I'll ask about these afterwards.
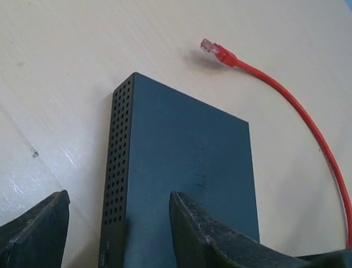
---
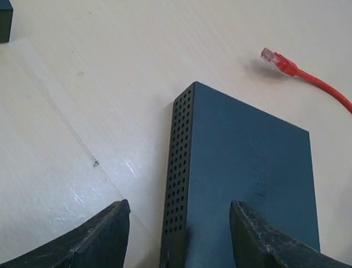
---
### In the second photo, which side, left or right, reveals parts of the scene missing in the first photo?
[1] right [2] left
2

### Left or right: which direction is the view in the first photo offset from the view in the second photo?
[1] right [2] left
1

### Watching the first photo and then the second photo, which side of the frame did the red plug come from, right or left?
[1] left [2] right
1

